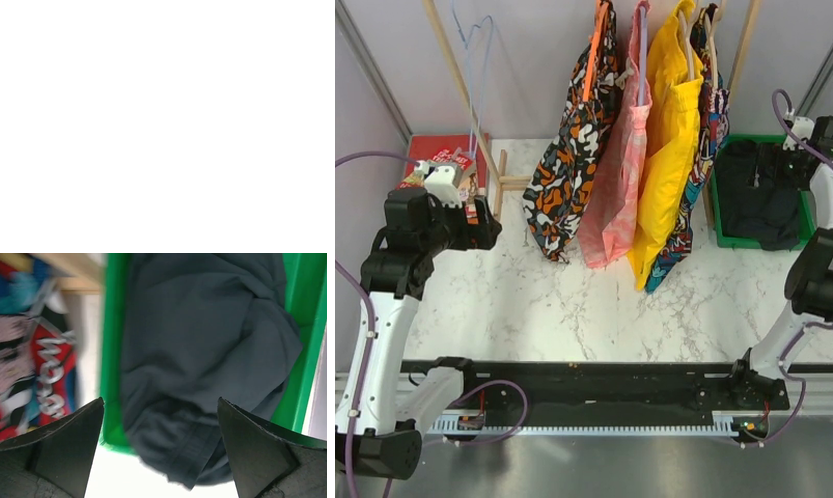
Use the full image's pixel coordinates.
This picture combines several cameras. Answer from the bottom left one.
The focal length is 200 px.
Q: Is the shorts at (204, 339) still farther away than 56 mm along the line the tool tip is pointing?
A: yes
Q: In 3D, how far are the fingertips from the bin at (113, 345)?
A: I estimate 137 mm.
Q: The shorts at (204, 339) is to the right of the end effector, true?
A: yes
